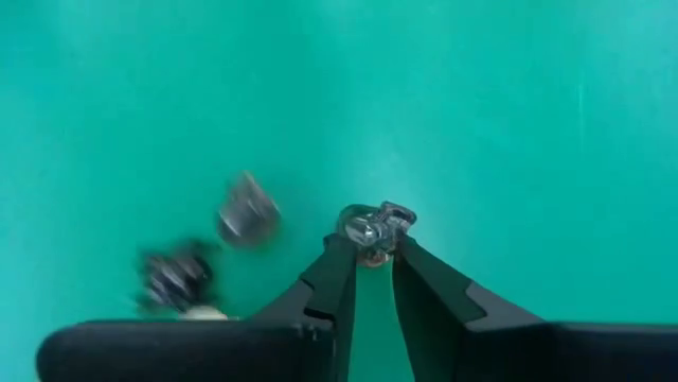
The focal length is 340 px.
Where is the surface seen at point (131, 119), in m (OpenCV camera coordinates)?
(-0.090, -0.031, 0.144)

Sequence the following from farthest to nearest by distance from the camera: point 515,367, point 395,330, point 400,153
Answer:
point 400,153 > point 395,330 > point 515,367

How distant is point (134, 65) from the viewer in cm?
15.2

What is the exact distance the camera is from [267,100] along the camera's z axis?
0.483 ft

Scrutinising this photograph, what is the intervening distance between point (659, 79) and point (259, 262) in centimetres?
18.9

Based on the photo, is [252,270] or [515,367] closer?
[515,367]

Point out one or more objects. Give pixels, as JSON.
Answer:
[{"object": "small greyish see-through trinket", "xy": [376, 225]}]

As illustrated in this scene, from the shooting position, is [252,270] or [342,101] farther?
[342,101]

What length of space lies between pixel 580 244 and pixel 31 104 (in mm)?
232

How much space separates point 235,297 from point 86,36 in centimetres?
13.9

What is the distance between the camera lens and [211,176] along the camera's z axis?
0.137m

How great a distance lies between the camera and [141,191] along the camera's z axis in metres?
0.135

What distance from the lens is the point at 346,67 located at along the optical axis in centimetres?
15.2

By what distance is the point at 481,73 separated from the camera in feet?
0.497

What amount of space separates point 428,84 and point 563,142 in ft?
0.200

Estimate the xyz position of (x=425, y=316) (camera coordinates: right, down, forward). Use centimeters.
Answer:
(1.7, 2.6, 7.3)

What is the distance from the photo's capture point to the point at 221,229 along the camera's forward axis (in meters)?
0.130

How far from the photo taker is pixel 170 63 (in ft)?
0.501
